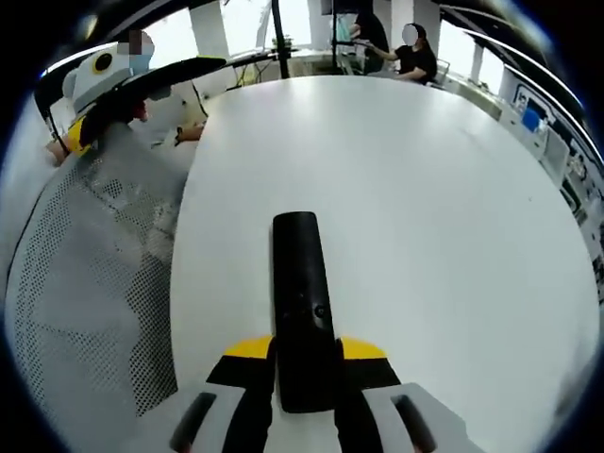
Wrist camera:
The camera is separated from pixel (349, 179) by 20.8 centimeters.
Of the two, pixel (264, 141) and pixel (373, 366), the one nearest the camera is pixel (373, 366).
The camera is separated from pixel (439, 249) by 15.7 centimeters.
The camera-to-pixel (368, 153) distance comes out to 23.6 centimeters.
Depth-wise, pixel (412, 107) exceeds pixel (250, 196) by 15.0 centimeters.
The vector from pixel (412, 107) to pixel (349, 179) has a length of 37.4 centimeters.
